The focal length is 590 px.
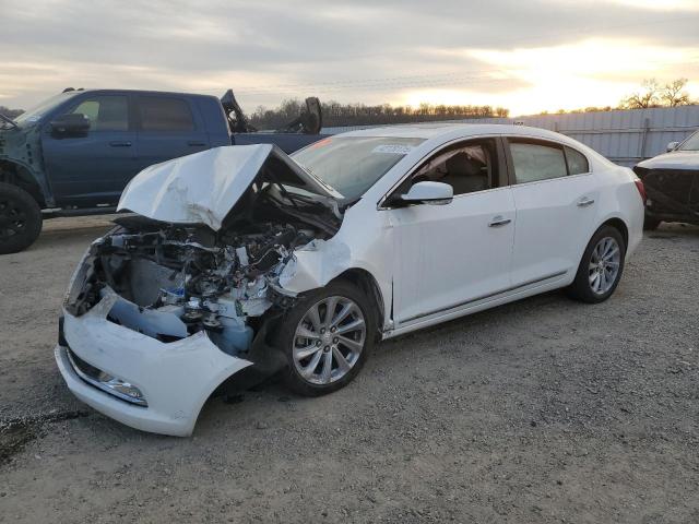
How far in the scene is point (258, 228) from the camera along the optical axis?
384 cm

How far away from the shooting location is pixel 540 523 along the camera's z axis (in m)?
2.54

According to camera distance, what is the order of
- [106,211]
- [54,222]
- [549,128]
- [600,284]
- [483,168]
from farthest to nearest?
1. [549,128]
2. [54,222]
3. [106,211]
4. [600,284]
5. [483,168]

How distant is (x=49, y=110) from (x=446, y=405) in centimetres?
694

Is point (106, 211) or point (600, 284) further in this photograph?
point (106, 211)

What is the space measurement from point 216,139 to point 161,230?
213 inches

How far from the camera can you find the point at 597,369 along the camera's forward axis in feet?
13.4

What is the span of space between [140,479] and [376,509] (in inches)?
44.7

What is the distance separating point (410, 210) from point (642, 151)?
47.4 ft

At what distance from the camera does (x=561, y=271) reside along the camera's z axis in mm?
5121

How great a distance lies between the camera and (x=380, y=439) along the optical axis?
3207 millimetres

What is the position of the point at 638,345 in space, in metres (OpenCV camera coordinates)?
(2.20, 0.64, 4.52)

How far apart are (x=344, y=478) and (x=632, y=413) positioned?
1.81m

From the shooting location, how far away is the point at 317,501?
2.69m

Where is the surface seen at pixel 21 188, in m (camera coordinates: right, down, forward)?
(-4.40, -0.99, 7.94)

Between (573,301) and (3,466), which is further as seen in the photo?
(573,301)

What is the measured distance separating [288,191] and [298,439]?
165 cm

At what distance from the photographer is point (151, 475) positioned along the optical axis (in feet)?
9.39

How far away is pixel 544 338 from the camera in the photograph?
4.68 metres

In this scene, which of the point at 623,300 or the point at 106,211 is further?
the point at 106,211

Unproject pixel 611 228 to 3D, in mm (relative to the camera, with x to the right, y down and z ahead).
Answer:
(2410, -307, 5461)

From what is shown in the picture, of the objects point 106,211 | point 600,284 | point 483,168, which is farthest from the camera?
point 106,211

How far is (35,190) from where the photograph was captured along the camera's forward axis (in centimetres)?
801
